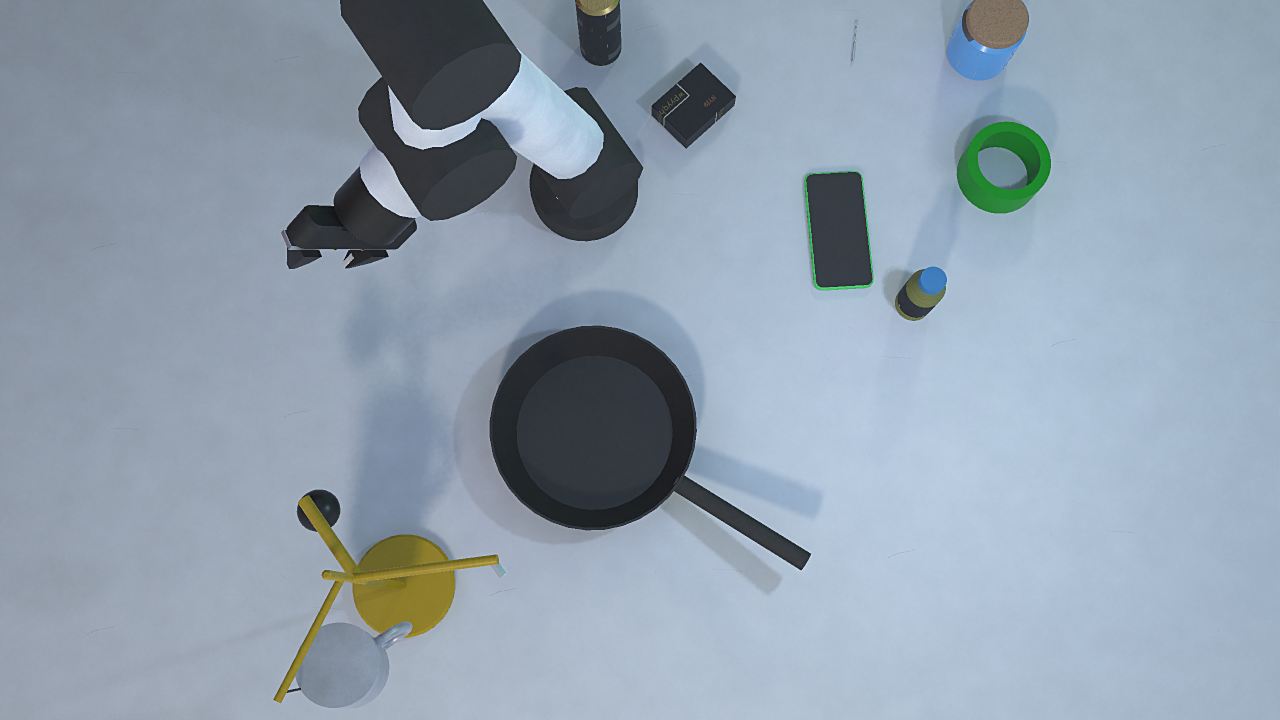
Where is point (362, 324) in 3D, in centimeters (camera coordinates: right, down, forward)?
(-33.9, -4.3, 140.1)

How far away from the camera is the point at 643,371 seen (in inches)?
54.42

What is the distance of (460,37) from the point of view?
86.6 centimetres

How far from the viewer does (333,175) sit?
1444mm

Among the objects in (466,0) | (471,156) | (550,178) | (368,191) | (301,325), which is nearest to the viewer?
(466,0)

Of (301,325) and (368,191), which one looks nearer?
(368,191)

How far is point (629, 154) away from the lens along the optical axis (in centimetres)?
128.9

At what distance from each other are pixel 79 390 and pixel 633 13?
833 mm

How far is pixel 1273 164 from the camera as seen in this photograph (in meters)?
1.45

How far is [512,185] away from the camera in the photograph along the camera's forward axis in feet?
4.73

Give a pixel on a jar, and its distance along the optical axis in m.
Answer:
(987, 37), 1.380 m

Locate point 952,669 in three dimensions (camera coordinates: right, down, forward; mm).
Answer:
(357, 353, 1310)

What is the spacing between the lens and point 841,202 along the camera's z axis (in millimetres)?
1426

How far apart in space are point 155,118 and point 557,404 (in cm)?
63.7

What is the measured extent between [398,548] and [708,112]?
64.9 cm

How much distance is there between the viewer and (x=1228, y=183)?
4.724ft

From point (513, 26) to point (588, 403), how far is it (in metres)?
0.51

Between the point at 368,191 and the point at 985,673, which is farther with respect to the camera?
the point at 985,673
